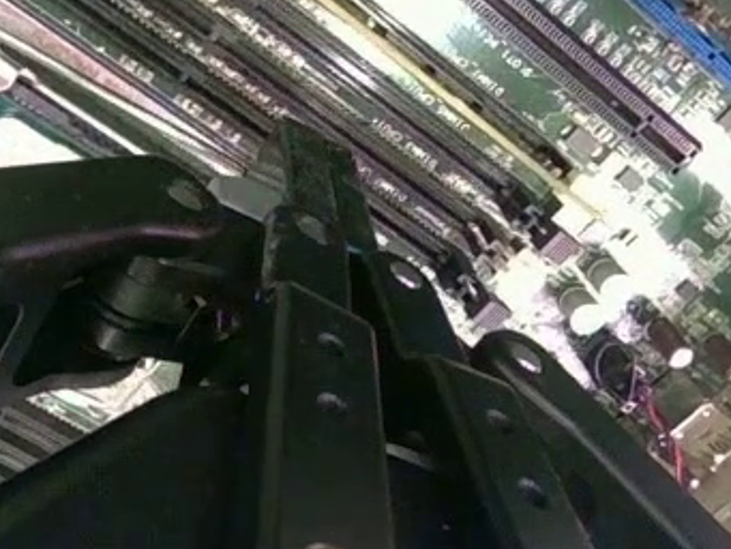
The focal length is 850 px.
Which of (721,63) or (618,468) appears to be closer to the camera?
(618,468)

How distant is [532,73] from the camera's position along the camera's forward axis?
181 mm

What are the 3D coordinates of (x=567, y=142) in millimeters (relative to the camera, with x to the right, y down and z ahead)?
(43, -29, 189)

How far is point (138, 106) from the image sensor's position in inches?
6.62

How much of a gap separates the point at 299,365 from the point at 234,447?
0.035ft

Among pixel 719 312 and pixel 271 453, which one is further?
pixel 719 312

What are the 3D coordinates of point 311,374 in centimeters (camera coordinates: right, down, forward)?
(-0.6, 1.0, 8.7)

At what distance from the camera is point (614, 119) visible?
0.179 meters

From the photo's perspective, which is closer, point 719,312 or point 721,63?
point 721,63

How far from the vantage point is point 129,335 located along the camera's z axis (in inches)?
4.19

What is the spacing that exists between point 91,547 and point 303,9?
4.91 inches

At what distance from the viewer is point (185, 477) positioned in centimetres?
7.5

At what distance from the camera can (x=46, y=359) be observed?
0.100m

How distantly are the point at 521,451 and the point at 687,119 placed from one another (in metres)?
0.124

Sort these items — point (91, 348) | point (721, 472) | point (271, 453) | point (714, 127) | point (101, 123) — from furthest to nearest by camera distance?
point (721, 472)
point (714, 127)
point (101, 123)
point (91, 348)
point (271, 453)

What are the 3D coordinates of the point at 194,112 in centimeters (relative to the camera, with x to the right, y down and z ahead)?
(-3.5, -3.3, 17.1)

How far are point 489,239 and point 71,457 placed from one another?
0.129 m

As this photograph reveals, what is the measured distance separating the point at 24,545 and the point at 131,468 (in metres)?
0.014

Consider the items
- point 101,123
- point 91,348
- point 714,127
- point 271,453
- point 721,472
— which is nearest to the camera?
point 271,453

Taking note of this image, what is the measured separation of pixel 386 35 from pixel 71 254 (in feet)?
0.321

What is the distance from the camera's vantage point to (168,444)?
3.06 inches

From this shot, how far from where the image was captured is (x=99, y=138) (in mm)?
168

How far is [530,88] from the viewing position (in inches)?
7.19
